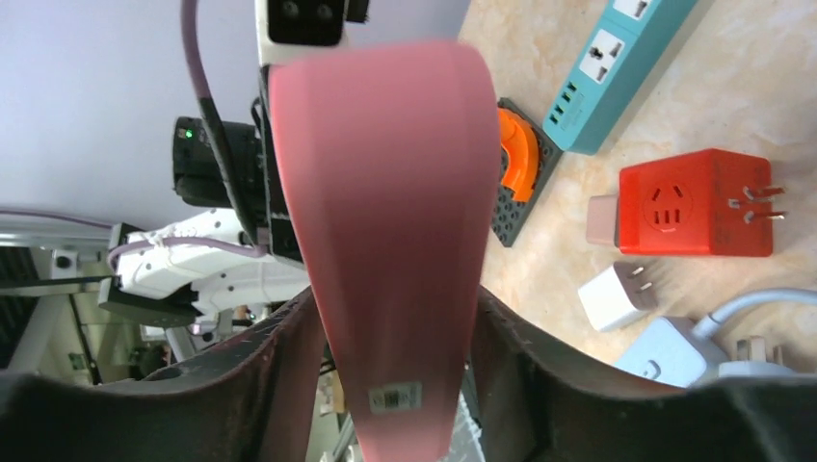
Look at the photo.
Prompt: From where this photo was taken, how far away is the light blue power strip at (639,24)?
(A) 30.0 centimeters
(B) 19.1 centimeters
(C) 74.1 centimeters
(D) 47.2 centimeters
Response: A

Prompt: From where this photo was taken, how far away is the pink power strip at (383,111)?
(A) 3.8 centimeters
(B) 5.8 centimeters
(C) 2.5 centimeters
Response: B

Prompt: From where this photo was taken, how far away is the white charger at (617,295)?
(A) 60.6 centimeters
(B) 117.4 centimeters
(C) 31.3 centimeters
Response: C

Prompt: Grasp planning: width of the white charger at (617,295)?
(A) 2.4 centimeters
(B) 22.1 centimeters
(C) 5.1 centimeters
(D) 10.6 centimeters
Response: C

